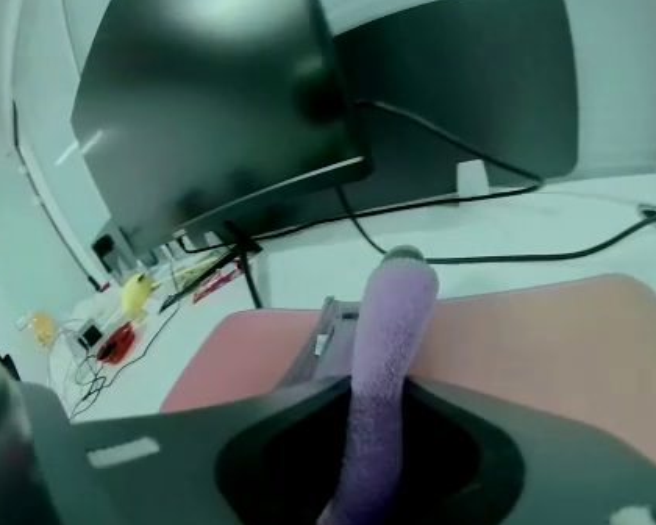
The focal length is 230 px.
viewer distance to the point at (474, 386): 4.7 inches
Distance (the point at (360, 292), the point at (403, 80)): 10.5 inches
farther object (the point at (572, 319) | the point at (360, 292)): The point at (360, 292)
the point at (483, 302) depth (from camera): 6.5 inches
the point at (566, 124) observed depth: 6.9 inches
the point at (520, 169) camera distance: 9.3 inches
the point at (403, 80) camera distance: 9.5 inches
